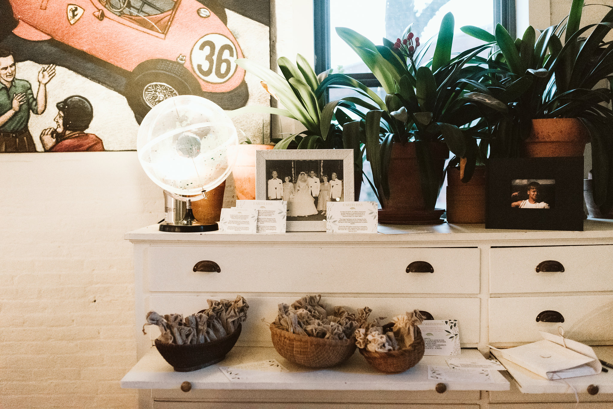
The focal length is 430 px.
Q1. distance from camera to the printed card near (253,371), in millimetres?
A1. The distance from the camera to the printed card near (253,371) is 1177 millimetres.

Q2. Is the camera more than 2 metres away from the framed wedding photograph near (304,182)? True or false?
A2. false

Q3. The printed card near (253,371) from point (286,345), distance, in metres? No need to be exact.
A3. The distance of the printed card near (253,371) from point (286,345) is about 0.12 metres.

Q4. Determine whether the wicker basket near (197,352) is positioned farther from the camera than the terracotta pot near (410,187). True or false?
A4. false

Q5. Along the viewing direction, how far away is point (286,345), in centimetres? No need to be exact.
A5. Along the camera's viewing axis, point (286,345) is 116 centimetres out.

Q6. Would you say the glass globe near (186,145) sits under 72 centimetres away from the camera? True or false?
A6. false

